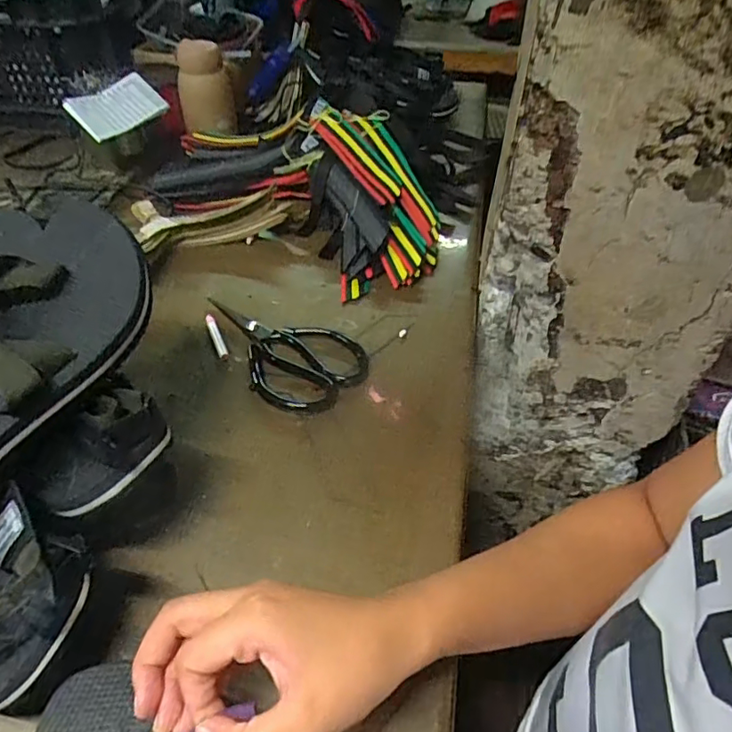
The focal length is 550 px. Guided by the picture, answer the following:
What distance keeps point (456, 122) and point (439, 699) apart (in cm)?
84.0

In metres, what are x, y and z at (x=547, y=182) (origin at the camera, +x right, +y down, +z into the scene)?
(0.133, -0.135, 0.406)

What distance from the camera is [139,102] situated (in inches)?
27.91

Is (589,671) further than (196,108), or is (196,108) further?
(196,108)

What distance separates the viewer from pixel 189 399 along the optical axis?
47.6cm

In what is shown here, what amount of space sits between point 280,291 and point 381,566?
324 mm

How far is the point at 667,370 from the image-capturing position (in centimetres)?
50.1

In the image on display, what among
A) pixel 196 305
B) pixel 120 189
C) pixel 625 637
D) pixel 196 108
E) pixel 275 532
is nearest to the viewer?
pixel 625 637

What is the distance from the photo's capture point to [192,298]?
1.872ft

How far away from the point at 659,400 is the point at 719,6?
327mm

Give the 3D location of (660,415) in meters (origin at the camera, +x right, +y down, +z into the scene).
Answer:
(0.287, 0.048, 0.538)

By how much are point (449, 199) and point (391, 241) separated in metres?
0.168

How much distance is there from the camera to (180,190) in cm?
70.1

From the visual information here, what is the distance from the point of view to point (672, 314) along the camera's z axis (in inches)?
18.06

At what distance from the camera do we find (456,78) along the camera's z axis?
3.483ft

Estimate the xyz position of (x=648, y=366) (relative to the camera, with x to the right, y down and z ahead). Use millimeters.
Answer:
(256, 0, 501)

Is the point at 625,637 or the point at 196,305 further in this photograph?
the point at 196,305

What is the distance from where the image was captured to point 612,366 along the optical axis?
0.507 m

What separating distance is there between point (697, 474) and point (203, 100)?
0.793m

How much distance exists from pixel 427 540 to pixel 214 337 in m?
0.279

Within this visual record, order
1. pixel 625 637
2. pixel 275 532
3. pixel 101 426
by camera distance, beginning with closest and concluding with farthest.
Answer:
pixel 625 637
pixel 101 426
pixel 275 532

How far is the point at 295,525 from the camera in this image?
39.3 cm

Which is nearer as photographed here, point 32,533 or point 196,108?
point 32,533
